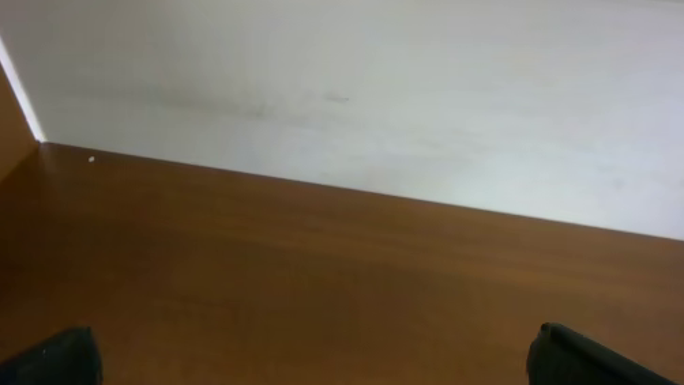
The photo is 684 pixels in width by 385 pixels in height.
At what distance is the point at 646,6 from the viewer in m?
0.53

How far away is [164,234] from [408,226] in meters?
0.38

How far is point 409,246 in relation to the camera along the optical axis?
68.3cm

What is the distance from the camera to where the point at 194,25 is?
1.970 feet

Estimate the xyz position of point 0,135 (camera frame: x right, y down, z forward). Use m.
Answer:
(-0.543, -0.091, 0.674)

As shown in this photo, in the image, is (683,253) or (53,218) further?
(683,253)

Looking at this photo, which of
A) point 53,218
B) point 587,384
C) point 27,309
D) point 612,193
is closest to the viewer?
point 587,384

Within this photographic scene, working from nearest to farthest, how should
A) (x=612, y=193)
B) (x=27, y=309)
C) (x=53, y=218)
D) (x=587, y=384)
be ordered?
(x=587, y=384) < (x=27, y=309) < (x=53, y=218) < (x=612, y=193)

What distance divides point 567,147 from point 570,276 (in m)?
0.19

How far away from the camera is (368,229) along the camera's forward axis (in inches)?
27.64

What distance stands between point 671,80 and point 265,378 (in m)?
0.63

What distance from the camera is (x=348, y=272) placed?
635 millimetres

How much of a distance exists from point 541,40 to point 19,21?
2.388ft

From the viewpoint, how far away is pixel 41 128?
0.75 metres

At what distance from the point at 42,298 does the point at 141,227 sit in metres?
0.16

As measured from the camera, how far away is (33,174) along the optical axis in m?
0.71

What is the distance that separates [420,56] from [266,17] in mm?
212

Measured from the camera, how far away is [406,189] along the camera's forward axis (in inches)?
29.82

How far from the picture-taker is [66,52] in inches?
25.55

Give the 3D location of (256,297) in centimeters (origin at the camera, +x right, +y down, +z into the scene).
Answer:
(-11.4, 14.0, 58.7)

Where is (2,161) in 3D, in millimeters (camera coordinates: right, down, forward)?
(-549, -51, 684)

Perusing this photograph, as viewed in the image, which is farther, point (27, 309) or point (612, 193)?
point (612, 193)

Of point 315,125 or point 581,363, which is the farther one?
point 315,125
